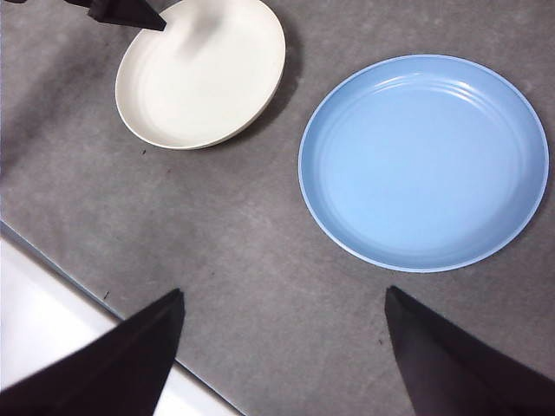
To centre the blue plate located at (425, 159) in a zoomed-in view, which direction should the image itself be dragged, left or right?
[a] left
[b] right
[a]
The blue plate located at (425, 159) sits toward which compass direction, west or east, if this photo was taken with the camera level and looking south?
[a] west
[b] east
[a]
